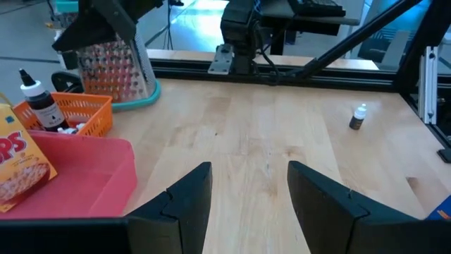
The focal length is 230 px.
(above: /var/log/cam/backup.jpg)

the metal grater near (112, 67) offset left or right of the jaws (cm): left by 24
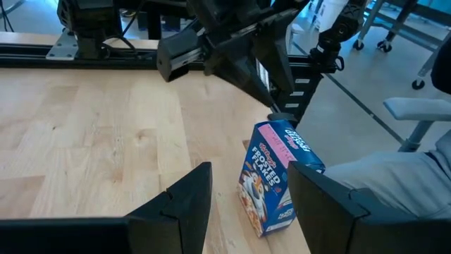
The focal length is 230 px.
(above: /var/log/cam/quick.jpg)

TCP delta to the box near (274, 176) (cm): right by 3, down by 6, forward by 9
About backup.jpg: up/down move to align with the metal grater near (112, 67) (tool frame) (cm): up by 2
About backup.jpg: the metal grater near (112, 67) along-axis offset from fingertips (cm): 37
